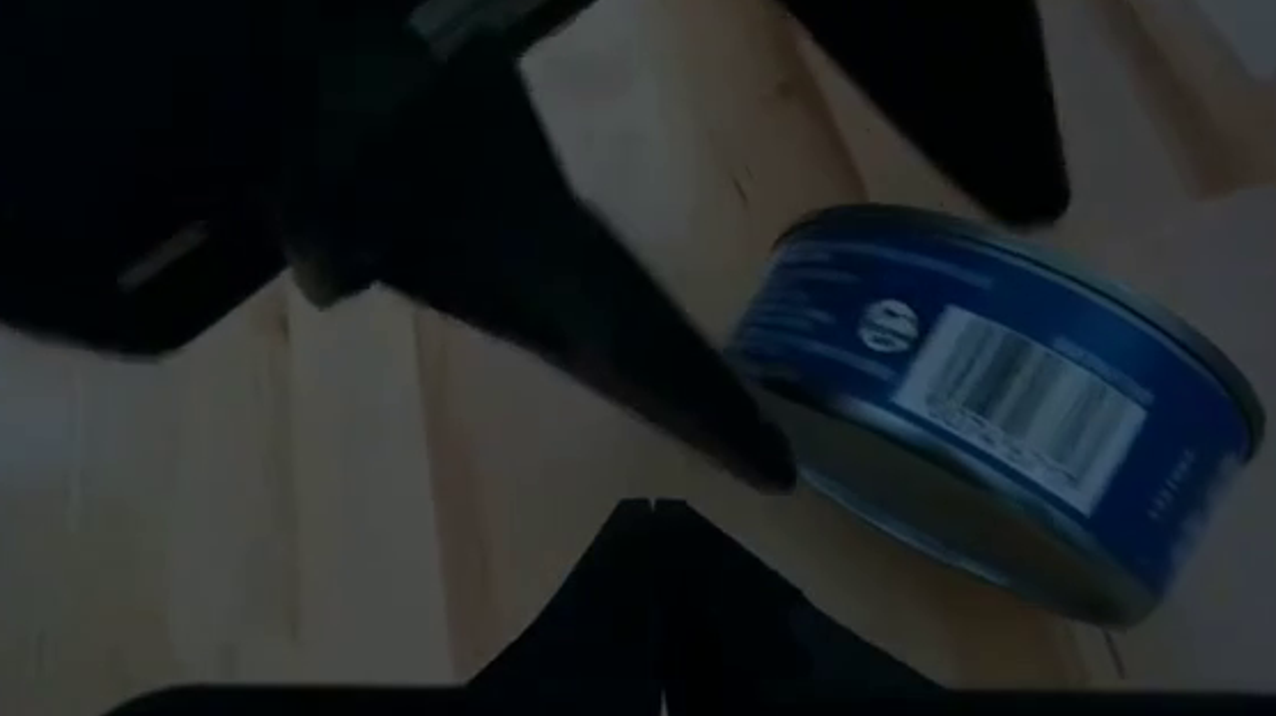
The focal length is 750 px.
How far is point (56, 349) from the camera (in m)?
0.284
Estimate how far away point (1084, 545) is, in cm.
9.9
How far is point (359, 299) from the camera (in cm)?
24.5
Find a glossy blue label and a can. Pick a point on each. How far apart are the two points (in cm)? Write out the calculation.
Glossy blue label: pixel (909, 322), depth ≈ 10.1 cm
Can: pixel (1001, 402), depth ≈ 9.7 cm
Offset in the image plane ≈ 1.5 cm
Depth offset = 10.1 - 9.7 = 0.4 cm
Total distance = sqrt(offset in the image plane^2 + depth offset^2) = sqrt(1.5^2 + 0.4^2) = 1.6 cm
